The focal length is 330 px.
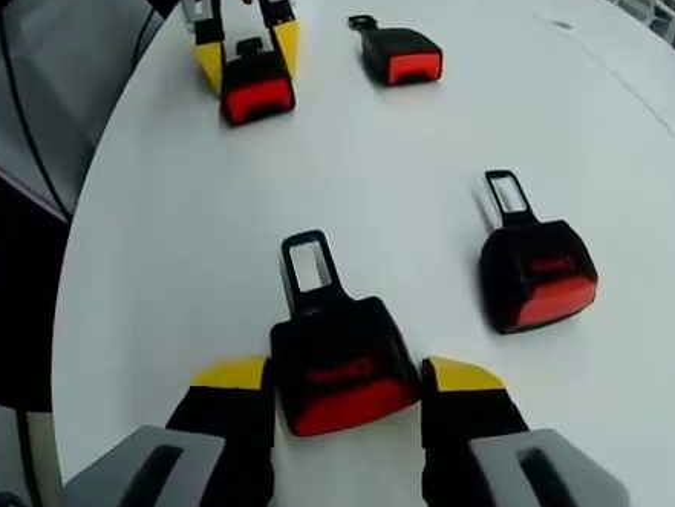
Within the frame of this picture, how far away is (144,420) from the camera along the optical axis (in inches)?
4.75

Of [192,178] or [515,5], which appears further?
[515,5]

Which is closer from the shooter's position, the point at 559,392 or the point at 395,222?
the point at 559,392

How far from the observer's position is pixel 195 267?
0.161 m

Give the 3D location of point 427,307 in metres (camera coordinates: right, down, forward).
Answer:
(0.041, 0.025, 0.144)

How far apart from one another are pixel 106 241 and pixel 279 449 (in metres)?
0.165

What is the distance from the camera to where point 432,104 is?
21.5 centimetres

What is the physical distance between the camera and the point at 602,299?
13.4 cm

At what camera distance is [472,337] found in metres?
0.135

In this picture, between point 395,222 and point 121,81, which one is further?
point 121,81

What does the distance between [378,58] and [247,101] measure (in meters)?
0.106

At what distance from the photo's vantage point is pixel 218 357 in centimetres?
13.7

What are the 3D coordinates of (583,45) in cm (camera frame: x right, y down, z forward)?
(37.1, -29.4, 29.6)

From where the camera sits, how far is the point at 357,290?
150mm

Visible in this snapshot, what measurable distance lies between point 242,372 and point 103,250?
147 mm

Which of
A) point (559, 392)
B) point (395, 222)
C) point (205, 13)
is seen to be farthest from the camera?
point (205, 13)

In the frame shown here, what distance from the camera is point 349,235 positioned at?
0.165m

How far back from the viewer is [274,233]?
0.553 feet

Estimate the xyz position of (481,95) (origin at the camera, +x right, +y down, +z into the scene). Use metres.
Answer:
(0.118, -0.125, 0.221)

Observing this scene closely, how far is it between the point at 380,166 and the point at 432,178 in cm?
3.2

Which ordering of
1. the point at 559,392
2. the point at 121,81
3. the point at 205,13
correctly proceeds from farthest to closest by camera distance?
the point at 121,81 > the point at 205,13 > the point at 559,392

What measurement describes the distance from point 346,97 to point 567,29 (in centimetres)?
44.0

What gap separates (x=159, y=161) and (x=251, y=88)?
3.42 inches
